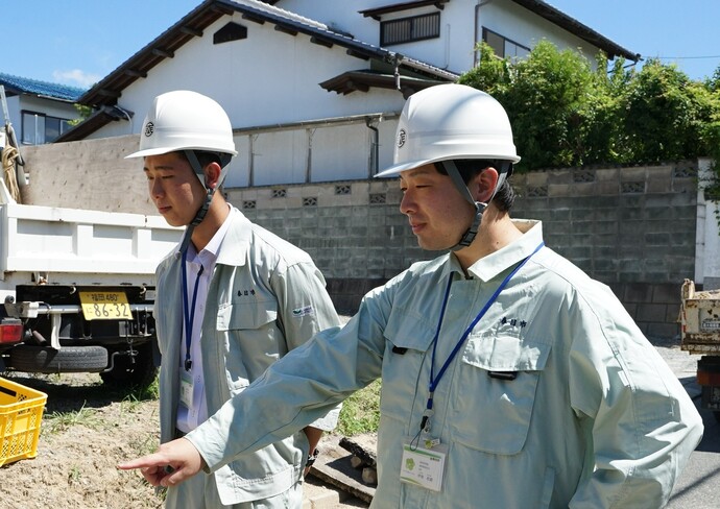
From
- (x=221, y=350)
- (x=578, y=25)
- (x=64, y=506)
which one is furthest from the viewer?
(x=578, y=25)

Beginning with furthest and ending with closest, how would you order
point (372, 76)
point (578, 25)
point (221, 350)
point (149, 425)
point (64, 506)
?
point (578, 25) > point (372, 76) > point (149, 425) > point (64, 506) > point (221, 350)

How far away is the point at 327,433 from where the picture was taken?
6590 millimetres

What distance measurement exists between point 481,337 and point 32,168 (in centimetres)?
724

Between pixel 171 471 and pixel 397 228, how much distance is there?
1513cm

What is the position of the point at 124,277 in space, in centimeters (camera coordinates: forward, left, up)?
(709, 204, -20)

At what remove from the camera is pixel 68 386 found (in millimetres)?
7770

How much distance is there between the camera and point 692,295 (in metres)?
8.00

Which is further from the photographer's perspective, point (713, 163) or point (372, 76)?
point (372, 76)

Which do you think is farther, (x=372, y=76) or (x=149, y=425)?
(x=372, y=76)

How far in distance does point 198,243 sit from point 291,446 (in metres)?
0.85

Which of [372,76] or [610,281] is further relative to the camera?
[372,76]

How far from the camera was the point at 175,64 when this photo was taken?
23859mm

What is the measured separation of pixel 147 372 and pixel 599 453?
20.4ft

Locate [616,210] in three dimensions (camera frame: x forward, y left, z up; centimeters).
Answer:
(1415, -442, 77)

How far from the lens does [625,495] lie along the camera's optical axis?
5.69 ft

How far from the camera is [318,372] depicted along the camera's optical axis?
2264 millimetres

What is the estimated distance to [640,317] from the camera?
14.0m

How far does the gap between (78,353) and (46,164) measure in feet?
8.03

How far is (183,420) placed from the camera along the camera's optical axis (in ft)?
9.68

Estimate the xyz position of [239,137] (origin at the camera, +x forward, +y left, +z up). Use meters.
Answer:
(21.56, 3.17, 3.09)

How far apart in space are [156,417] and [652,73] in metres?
11.1

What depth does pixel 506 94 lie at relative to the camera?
15828 millimetres
